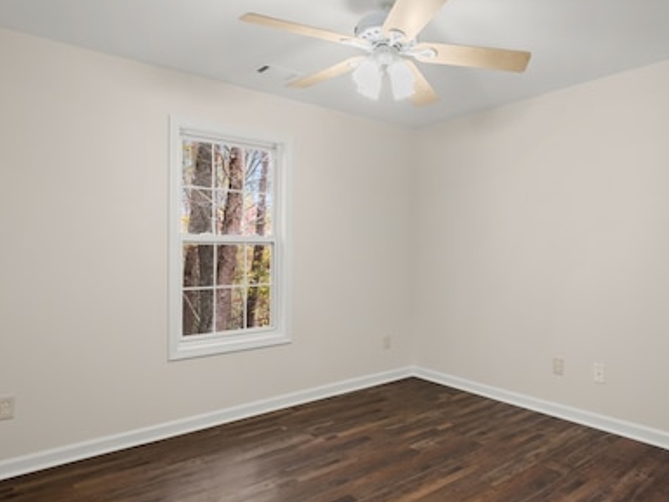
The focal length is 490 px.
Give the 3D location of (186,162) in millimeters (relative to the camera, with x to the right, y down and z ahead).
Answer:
(-1023, -634, 3679)

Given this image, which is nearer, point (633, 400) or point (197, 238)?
point (633, 400)

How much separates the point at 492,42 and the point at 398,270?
245 centimetres

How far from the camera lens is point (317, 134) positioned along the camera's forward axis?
162 inches

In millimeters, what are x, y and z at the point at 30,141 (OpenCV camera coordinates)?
(-1666, -614, 2998)

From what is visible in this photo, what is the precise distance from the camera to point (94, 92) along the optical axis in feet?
10.4

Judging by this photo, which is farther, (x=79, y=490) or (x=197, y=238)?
(x=197, y=238)

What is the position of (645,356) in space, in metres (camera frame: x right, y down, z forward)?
(2.02, 0.69, 2.97)

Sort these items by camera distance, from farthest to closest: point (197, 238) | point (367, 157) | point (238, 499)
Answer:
point (367, 157) → point (197, 238) → point (238, 499)

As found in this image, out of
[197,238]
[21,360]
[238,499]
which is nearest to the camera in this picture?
[238,499]

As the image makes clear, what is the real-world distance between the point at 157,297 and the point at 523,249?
268 centimetres

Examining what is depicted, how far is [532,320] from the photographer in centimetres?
368

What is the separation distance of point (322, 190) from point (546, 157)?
182 cm

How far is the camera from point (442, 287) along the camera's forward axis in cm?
446

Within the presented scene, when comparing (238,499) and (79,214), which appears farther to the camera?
(79,214)

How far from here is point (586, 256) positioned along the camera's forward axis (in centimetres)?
330

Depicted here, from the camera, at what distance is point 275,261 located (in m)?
4.03

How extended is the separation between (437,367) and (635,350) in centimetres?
186

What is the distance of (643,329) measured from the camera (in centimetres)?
297

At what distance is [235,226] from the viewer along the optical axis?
3902mm

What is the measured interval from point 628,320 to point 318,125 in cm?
277

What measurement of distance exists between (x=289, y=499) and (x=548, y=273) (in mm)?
2362

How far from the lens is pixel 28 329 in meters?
3.02
